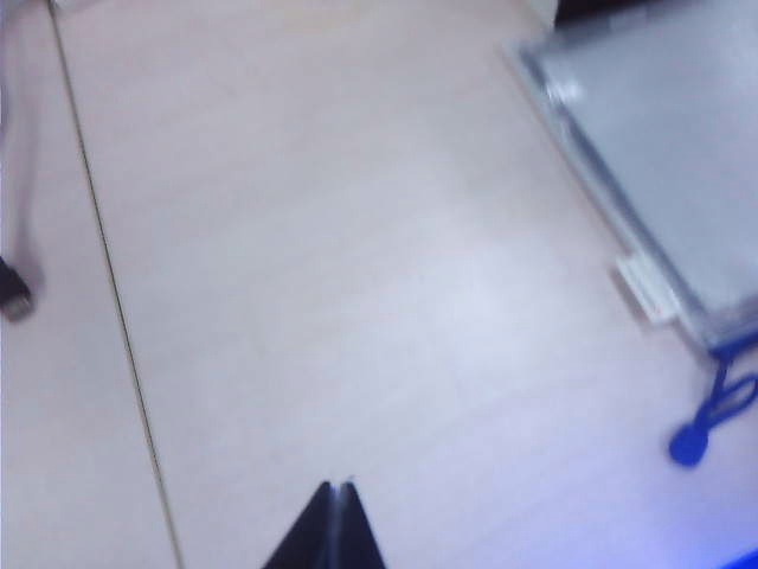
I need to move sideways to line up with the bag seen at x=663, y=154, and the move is 174 mm to the right.
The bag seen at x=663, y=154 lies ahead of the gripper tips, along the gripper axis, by 264 mm.
